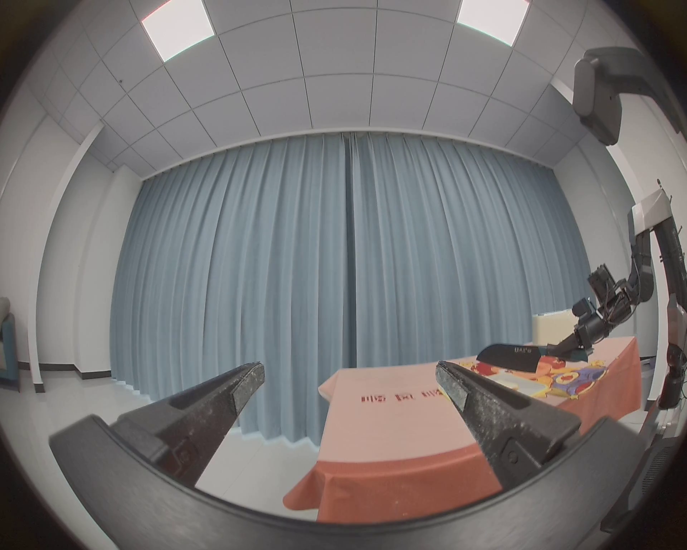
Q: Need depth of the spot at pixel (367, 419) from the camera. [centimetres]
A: 33.2 centimetres
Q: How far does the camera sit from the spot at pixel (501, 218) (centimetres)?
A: 141.8 centimetres
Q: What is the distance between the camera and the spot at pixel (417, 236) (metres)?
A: 1.382 metres
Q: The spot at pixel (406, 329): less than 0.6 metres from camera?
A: No
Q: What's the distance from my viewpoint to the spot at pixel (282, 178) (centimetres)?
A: 148.6 centimetres
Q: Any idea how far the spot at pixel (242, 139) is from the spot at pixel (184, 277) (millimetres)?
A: 1519 millimetres
